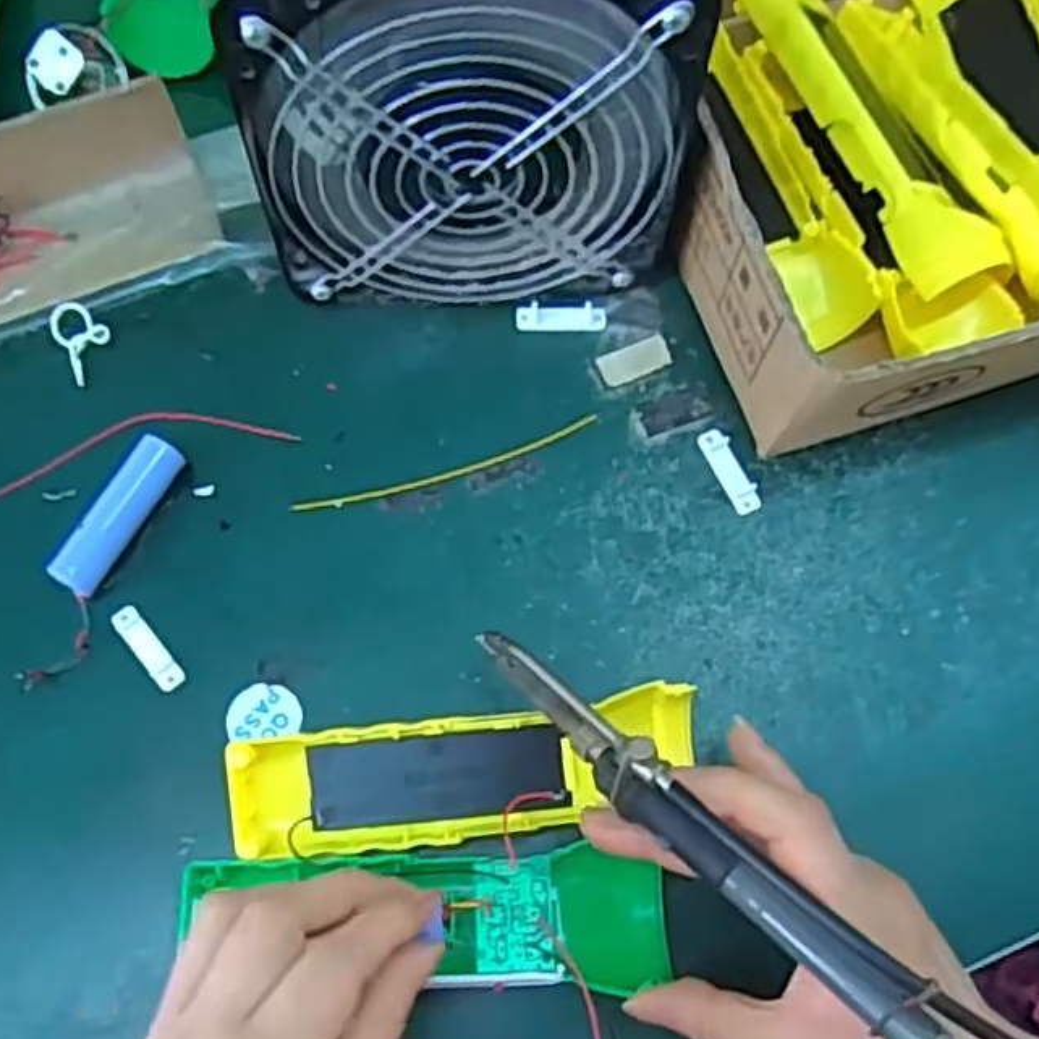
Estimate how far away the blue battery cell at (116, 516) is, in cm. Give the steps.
Edge pixels: (170, 442), (63, 588)
Real size ≈ 6.9 cm
Apparent size = √((170 − 63)² + (588 − 442)²) = 181 px
Focal length ≈ 1000 px
Distance = focal length × real size ÷ apparent size = 1000 × 6.9 ÷ 181 = 38.1 cm
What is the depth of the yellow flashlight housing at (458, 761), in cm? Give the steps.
Edge pixels: (228, 811), (694, 743)
Real size ≈ 16.6 cm
Apparent size = √((694 − 228)² + (811 − 743)²) = 471 px
Distance = focal length × real size ÷ apparent size = 1000 × 16.6 ÷ 471 = 35.2 cm
